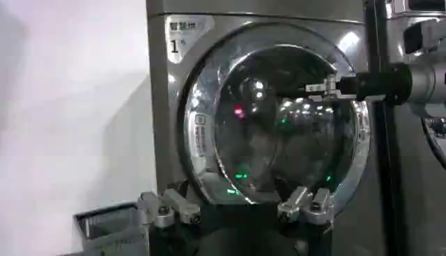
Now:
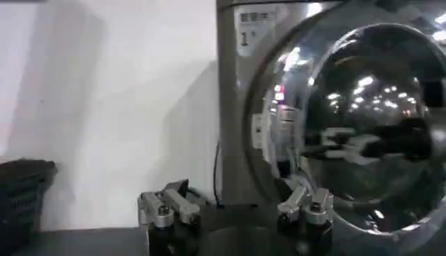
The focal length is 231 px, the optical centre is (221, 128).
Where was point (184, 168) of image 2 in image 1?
[126, 180]
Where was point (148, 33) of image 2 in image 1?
[81, 39]
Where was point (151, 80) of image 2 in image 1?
[86, 89]
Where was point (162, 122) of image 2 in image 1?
[101, 133]
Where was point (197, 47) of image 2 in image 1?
[137, 56]
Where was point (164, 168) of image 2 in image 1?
[104, 183]
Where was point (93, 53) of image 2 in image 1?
[13, 58]
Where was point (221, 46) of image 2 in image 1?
[152, 53]
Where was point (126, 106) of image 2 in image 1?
[57, 118]
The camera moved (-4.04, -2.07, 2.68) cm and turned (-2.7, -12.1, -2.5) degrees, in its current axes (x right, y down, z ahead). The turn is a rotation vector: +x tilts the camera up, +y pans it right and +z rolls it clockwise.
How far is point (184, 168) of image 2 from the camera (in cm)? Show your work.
Match in image 1: (126, 180)
Lens distortion: small
Without the rotation = (126, 180) rotated by (2.7, 12.1, 2.5) degrees = (178, 163)
Disparity in x = 178 - 184 = -6 px, too small to triangulate
Depth ≈ 140.7 cm
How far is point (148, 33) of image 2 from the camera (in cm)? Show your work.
Match in image 1: (81, 39)
Lens distortion: small
Without the rotation = (81, 39) rotated by (2.7, 12.1, 2.5) degrees = (143, 31)
Disparity in x = 143 - 148 = -5 px, too small to triangulate
Depth ≈ 137.3 cm
